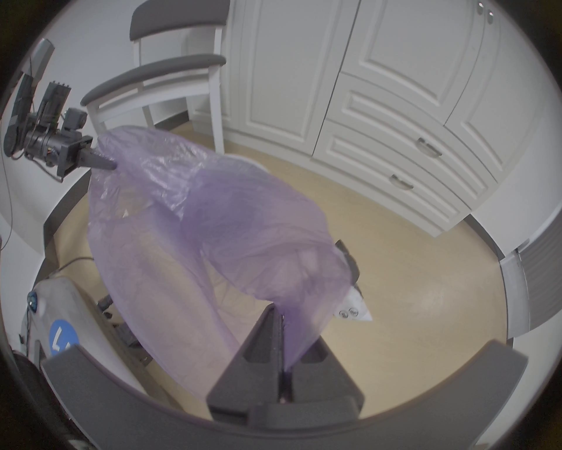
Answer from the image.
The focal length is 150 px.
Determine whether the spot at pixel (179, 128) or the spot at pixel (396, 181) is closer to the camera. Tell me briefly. The spot at pixel (396, 181).
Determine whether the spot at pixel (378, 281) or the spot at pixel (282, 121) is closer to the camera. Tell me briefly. The spot at pixel (378, 281).
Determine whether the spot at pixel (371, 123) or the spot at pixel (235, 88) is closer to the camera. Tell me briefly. The spot at pixel (371, 123).
